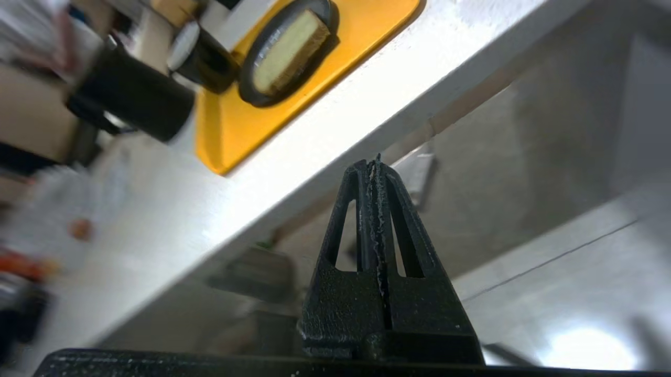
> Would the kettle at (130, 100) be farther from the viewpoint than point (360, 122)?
yep
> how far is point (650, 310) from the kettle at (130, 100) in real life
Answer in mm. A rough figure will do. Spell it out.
one thousand two hundred eight millimetres
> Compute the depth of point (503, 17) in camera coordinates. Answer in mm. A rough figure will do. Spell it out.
three hundred fifteen millimetres
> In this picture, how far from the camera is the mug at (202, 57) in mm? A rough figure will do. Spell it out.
five hundred sixty-six millimetres
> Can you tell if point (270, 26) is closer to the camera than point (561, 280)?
yep
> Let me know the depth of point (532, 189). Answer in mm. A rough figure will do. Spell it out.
one thousand thirty-two millimetres
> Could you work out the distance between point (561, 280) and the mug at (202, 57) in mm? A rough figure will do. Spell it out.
one thousand nine millimetres
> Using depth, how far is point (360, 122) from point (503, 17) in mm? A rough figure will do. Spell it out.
one hundred sixty-nine millimetres
